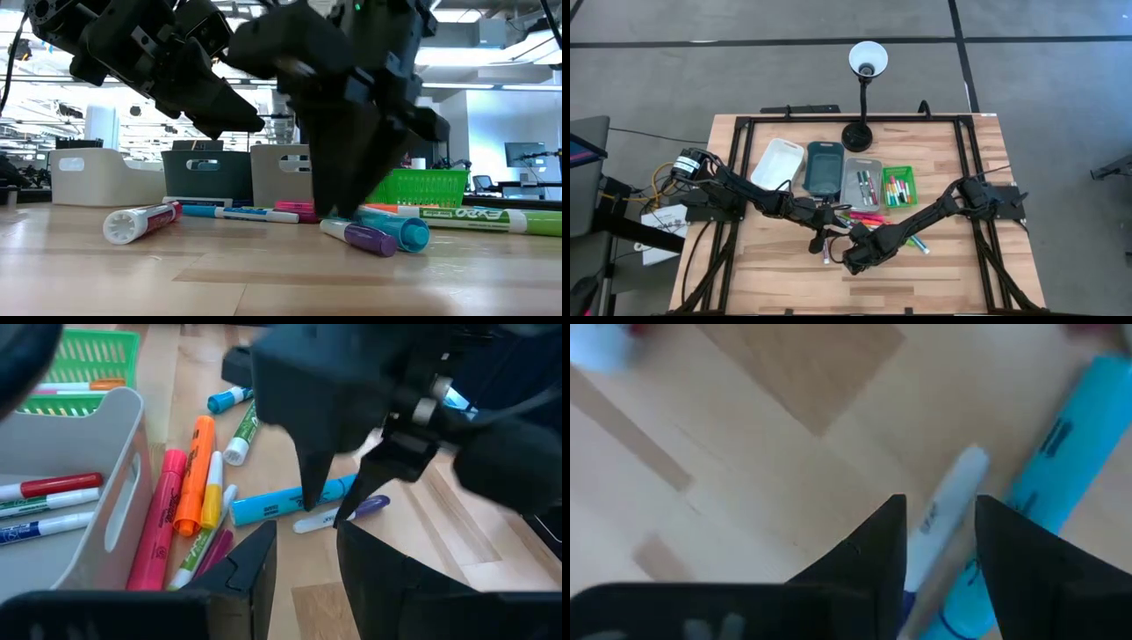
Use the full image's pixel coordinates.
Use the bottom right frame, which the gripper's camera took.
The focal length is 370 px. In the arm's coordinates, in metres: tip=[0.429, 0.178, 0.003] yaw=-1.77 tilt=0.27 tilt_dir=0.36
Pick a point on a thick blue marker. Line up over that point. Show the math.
Thick blue marker: at (1074, 453)
Going straight down, the gripper lands at: (942, 501)
Offset right in the picture ≈ 0.036 m
Offset up in the picture ≈ 0.017 m
Picture right, in the arm's axes = (cos(yaw), sin(yaw)) = (cos(-1.77), sin(-1.77)) = (-0.198, -0.980)
Picture up, in the arm's axes = (-sin(yaw), cos(yaw)) = (0.980, -0.198)
Move = offset right × picture right + offset up × picture up = 0.036 × (-0.198, -0.980) + 0.017 × (0.980, -0.198) = (0.010, -0.039) m
Target = tip + move = (0.429, 0.178) + (0.010, -0.039) = (0.439, 0.139) m
Distance to move = √(0.010² + (-0.039)²) = 0.040 m
Lined up already (within 0.02 m)? 0.040 ≥ 0.02, so no
